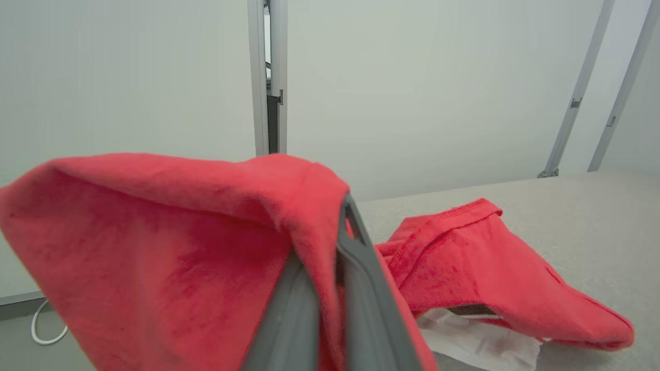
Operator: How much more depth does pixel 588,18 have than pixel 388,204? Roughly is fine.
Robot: 415 mm
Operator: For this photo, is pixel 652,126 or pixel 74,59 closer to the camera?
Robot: Pixel 74,59
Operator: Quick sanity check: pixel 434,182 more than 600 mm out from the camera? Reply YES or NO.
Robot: YES
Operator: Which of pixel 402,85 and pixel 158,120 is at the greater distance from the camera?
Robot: Pixel 402,85
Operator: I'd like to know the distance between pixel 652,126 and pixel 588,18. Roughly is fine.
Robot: 402 mm
